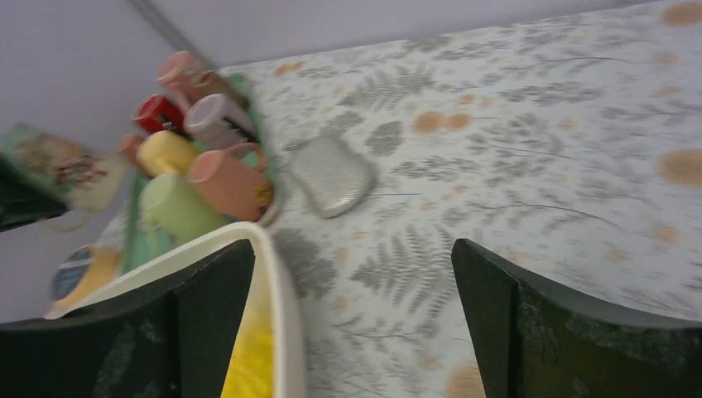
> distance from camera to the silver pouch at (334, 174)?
46.8 cm
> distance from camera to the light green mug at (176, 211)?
46.9 cm
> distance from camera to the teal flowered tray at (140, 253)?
60.1 cm
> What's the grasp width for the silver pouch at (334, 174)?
8.4 cm
